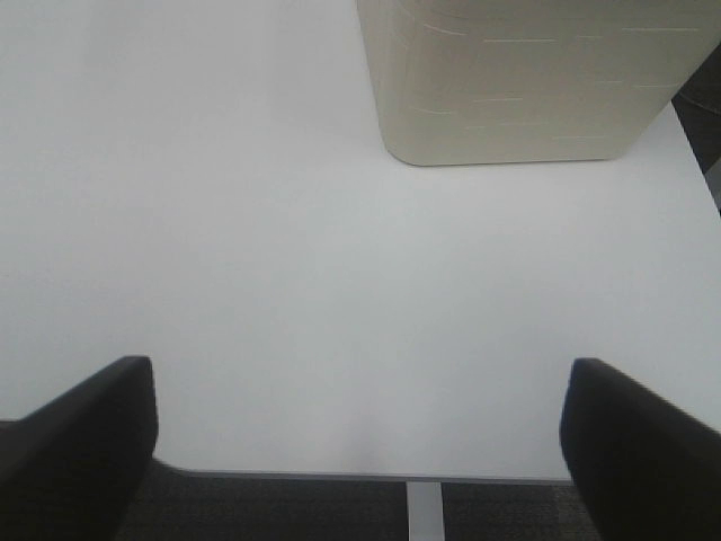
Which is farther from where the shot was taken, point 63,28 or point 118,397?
point 63,28

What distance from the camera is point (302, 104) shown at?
48.3 cm

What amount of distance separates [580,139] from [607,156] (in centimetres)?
4.3

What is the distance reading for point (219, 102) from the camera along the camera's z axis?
1.561 feet

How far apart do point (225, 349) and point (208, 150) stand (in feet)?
0.559

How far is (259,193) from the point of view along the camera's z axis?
429 mm

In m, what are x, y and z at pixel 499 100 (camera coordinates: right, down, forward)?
(0.096, -0.104, 0.393)

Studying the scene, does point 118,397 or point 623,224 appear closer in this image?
point 118,397

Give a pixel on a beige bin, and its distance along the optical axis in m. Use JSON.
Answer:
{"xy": [530, 79], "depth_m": 0.378}

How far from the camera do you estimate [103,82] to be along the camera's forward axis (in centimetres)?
47.6

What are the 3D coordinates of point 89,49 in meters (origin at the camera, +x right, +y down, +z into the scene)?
(-0.237, -0.176, 0.497)

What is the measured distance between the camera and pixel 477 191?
448 millimetres

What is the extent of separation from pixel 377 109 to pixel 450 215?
110 millimetres

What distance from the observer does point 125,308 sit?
37.0 cm

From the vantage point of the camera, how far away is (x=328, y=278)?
39.4 cm

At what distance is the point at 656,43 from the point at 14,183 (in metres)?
0.451

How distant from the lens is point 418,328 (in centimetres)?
37.9
